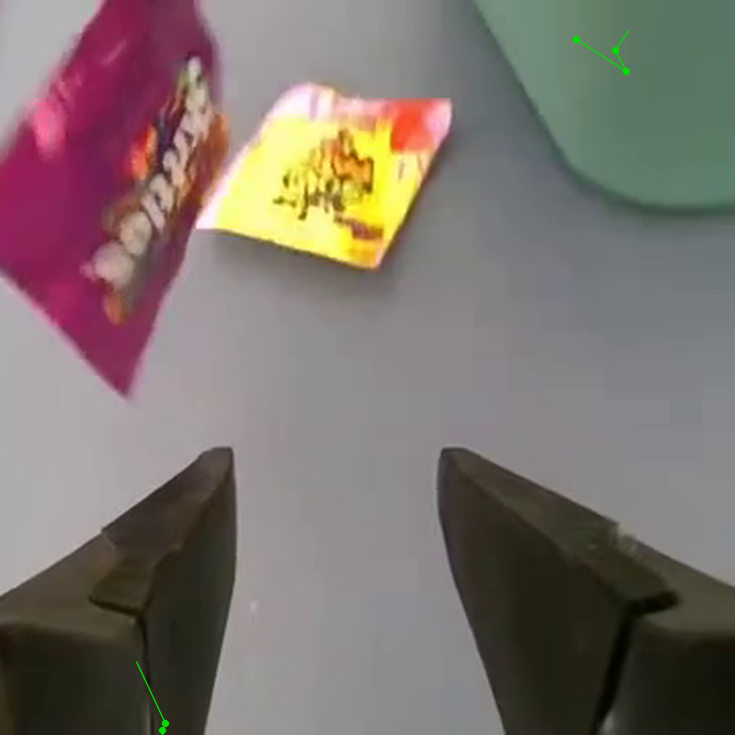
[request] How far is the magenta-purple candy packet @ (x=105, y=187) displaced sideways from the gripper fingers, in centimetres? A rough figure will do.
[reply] Close to 5 cm left.
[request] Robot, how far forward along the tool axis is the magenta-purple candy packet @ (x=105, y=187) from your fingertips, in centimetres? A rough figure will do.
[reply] Approximately 5 cm.
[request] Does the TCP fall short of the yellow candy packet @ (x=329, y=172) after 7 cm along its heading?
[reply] Yes
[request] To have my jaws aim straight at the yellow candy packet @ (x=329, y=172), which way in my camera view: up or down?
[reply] Head up to aim at the yellow candy packet @ (x=329, y=172).
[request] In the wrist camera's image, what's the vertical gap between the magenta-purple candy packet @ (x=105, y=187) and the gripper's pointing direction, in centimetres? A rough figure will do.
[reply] Jog 4 cm up.
